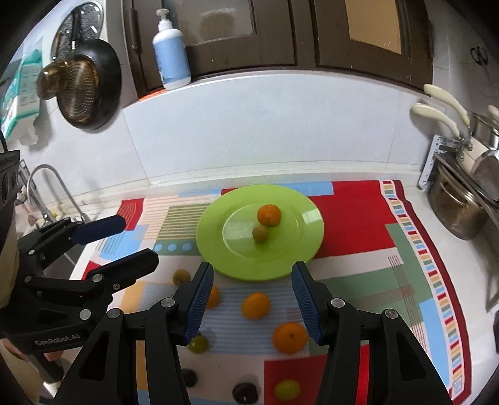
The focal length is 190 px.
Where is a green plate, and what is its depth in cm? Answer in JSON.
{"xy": [224, 236], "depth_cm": 33.1}
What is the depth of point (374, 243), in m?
0.285
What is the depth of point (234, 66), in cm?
30.5
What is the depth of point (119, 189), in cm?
43.6
